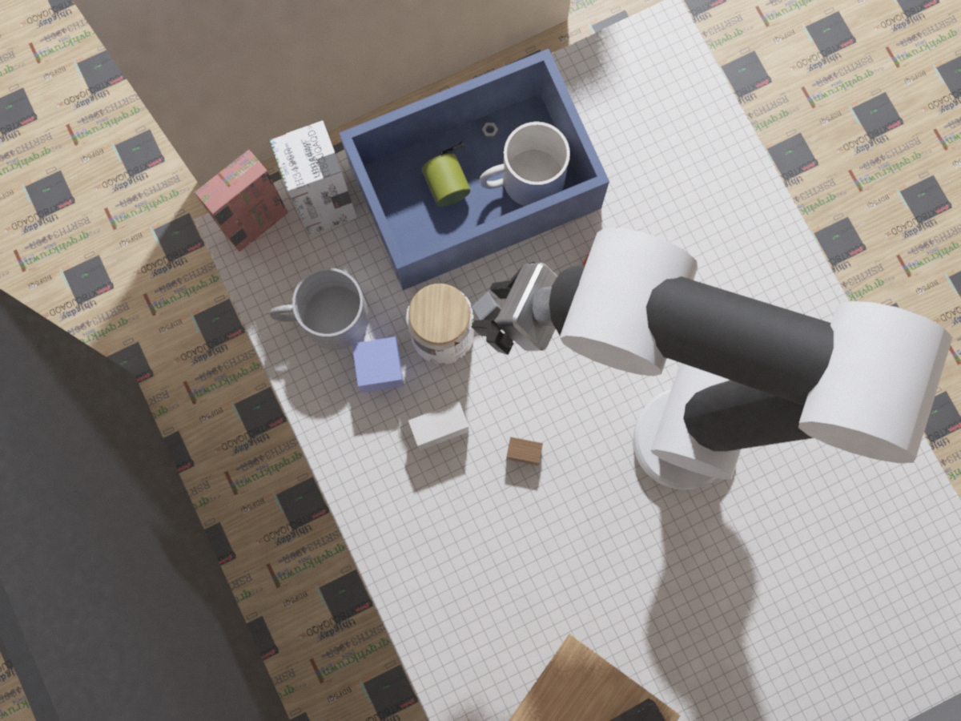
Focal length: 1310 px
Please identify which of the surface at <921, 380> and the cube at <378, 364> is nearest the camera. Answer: the surface at <921, 380>
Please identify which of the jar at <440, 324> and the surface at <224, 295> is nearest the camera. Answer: the jar at <440, 324>
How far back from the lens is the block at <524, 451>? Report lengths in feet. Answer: 5.7 feet
